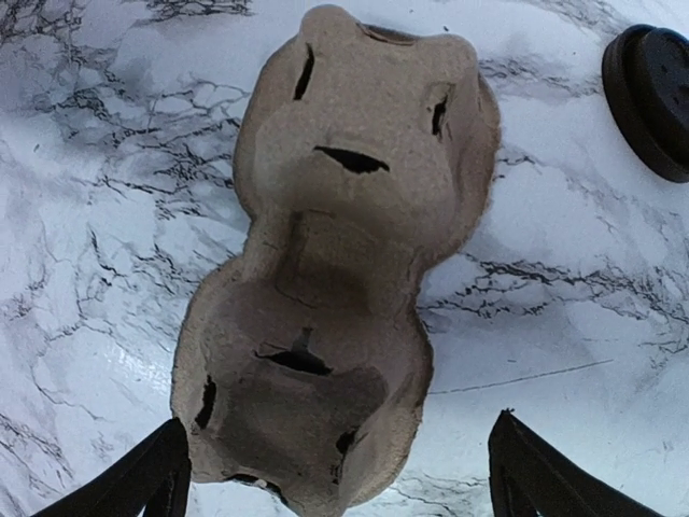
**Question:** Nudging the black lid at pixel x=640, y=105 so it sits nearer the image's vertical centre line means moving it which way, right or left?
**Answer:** left

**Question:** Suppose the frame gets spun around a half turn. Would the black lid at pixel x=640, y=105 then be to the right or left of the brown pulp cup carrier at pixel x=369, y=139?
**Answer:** left

